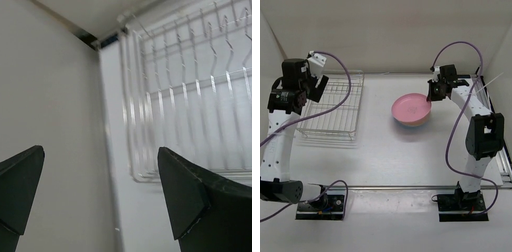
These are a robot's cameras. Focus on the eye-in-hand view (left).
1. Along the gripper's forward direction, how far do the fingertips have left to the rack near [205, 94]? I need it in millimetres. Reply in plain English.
Close to 271mm.
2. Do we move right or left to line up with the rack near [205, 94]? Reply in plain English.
Right, I think.
